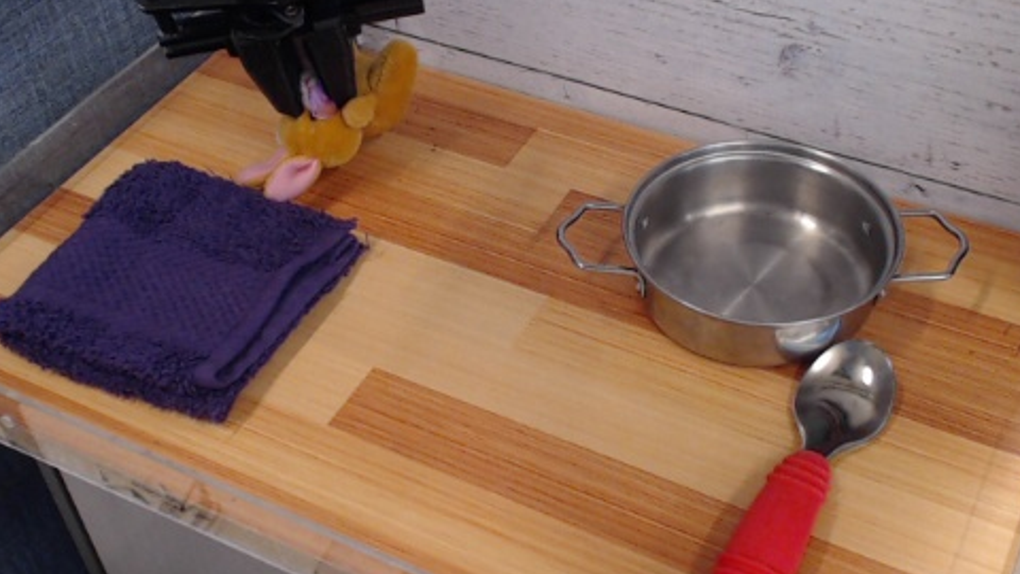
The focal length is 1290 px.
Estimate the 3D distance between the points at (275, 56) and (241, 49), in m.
0.01
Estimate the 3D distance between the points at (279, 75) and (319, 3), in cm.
3.5
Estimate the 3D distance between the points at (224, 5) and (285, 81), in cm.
4.3
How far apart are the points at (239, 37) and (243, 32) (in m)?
0.002
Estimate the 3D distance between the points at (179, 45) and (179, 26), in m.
0.007
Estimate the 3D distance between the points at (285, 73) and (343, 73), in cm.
2.3
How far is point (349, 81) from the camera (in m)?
0.51
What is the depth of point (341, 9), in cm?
47.8
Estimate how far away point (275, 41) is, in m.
0.48
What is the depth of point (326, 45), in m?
0.49
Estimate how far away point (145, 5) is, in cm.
47.0
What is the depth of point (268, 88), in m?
0.50
